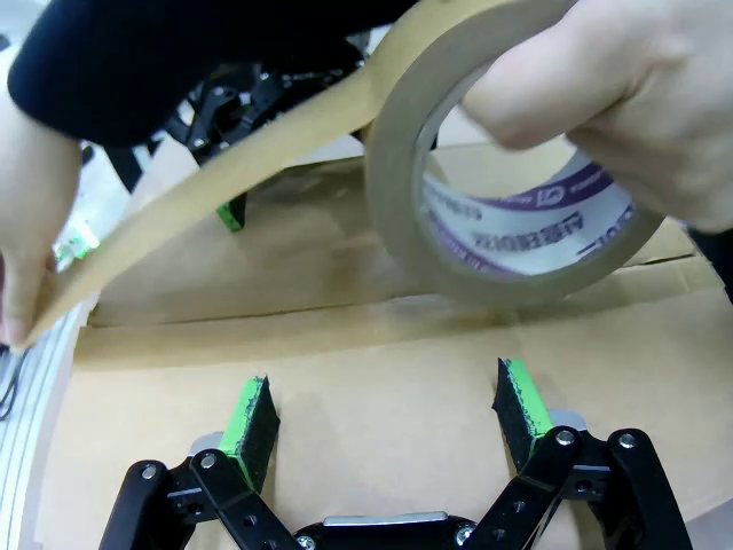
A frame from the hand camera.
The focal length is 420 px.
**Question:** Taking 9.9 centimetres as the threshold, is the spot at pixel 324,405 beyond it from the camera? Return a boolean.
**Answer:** true

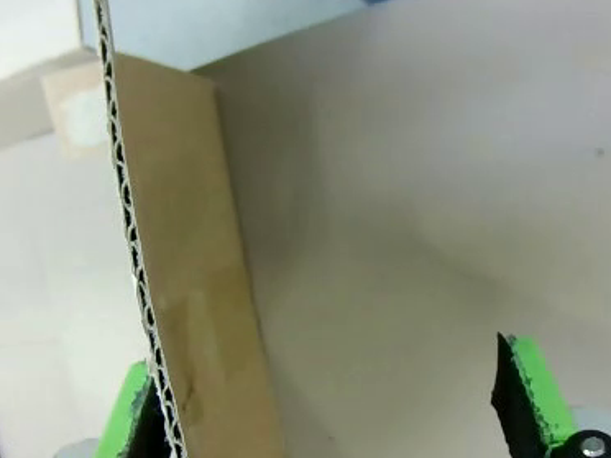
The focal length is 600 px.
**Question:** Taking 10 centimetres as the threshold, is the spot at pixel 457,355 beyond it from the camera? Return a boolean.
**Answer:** true

